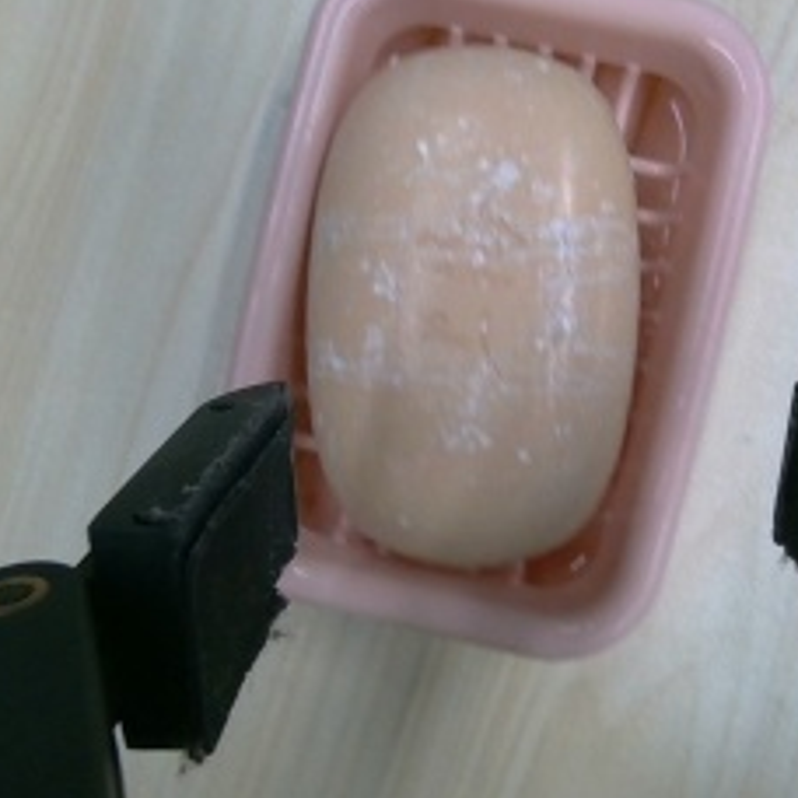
To reach the soap, which way would the pink dish near x=666, y=54 need to slide across the image, right or left?

left

Looking at the frame, which way is the pink dish near x=666, y=54 from the soap, up or down?

up

Is the soap too wide for the fingers, given they open to 3 cm? Yes or no?

Yes.

